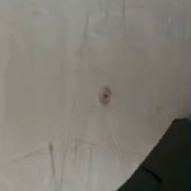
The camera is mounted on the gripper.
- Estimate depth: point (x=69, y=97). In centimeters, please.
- approximately 11.0cm
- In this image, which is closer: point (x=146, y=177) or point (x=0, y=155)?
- point (x=146, y=177)
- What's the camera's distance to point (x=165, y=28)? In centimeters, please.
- approximately 10.0cm
